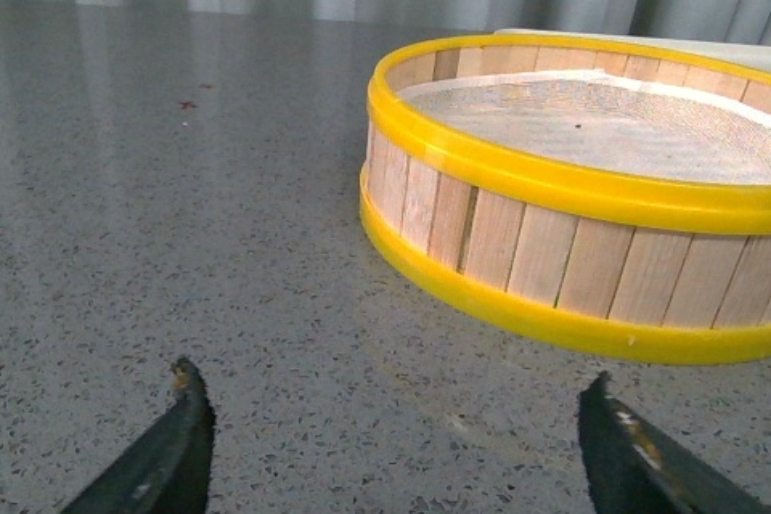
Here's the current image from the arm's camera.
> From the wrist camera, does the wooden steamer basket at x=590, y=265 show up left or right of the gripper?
The wooden steamer basket at x=590, y=265? right.
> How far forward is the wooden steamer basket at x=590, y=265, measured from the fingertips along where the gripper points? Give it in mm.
112 millimeters from the fingertips.
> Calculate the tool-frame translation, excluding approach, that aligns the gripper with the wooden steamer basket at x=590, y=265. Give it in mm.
You'd move 79 millimeters right and 37 millimeters down.
